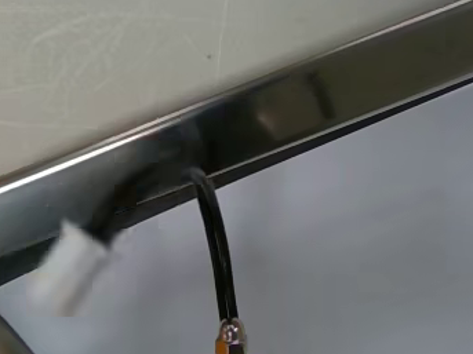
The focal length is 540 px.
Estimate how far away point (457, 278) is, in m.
0.13
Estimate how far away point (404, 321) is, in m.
0.14
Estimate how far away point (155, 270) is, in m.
0.12
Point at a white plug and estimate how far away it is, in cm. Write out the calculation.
Position in the image: (71, 269)
Opposite edges: (45, 258), (89, 287)
Size in the image = √((89 - 45)² + (287 - 258)²) = 53 px
Physical size ≈ 1.2 cm
Depth = focal length × physical size / size in the image = 540 × 1.2 / 53 = 12.2 cm
